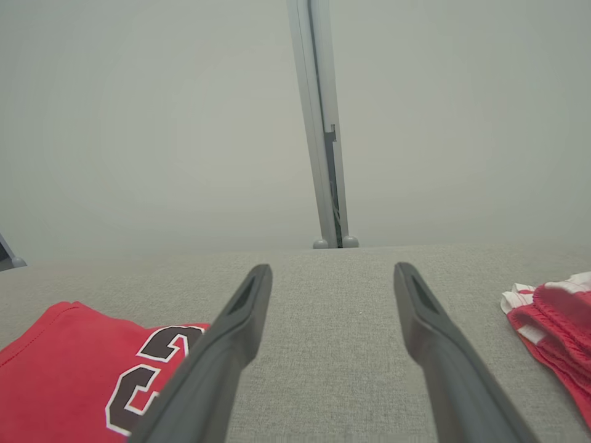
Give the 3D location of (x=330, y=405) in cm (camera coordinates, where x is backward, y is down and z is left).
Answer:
(-20.7, 13.4, -2.4)

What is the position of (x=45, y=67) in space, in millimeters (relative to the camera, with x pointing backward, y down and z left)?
(-733, -341, 552)

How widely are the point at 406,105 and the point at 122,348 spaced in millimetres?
600

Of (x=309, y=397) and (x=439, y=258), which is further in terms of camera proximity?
(x=439, y=258)

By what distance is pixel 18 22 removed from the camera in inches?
27.67

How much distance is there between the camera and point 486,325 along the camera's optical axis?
0.249m

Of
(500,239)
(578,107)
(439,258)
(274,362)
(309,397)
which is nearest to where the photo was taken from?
(309,397)

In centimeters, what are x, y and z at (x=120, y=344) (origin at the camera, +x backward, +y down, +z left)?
(-24.9, 9.9, 14.0)

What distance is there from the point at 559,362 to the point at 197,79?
2.418ft

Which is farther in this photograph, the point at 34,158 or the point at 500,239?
the point at 34,158

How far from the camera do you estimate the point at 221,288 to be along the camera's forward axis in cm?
37.9

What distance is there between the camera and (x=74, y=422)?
0.204 m

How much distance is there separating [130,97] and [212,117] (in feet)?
0.621

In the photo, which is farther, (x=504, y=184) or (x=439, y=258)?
(x=504, y=184)

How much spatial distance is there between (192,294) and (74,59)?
2.149ft

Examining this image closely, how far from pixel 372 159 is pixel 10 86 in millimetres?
857

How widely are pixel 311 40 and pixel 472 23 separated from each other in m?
0.291

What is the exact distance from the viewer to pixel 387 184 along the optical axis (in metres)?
0.666

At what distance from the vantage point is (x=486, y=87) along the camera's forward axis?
1.799ft

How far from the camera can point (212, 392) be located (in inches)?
2.58

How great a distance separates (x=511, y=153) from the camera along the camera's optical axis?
0.576m

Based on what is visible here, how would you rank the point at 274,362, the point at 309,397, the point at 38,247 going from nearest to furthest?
the point at 309,397
the point at 274,362
the point at 38,247

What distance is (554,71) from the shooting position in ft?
1.670
